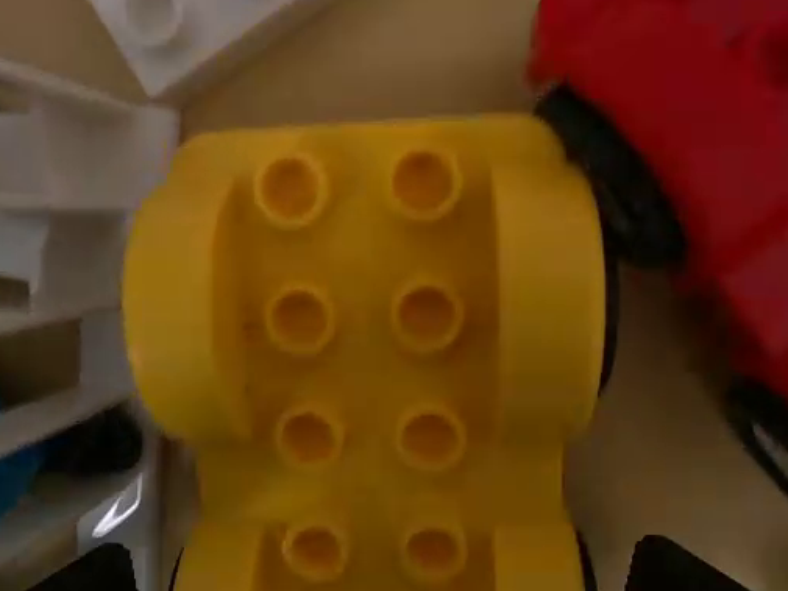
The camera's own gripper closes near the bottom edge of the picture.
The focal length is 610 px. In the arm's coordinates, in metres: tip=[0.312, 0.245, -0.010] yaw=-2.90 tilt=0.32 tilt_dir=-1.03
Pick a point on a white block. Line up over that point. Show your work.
White block: pixel (212, 11)
Spot straight below the gripper: (383, 574)
Error right in the image ≈ -0.026 m
Error up in the image ≈ 0.087 m
Image right, in the arm's axes = (cos(yaw), sin(yaw)) = (cos(-2.90), sin(-2.90)) = (-0.971, -0.239)
Image up, in the arm's axes = (-sin(yaw), cos(yaw)) = (0.239, -0.971)
Move = error right × image right + error up × image up = -0.026 × (-0.971, -0.239) + 0.087 × (0.239, -0.971) = (0.046, -0.078) m
New position = tip + move = (0.312, 0.245) + (0.046, -0.078) = (0.358, 0.167) m
Distance to move = √(0.046² + (-0.078)²) = 0.091 m
Already lined up (within 0.02 m)? 0.091 ≥ 0.02, so no
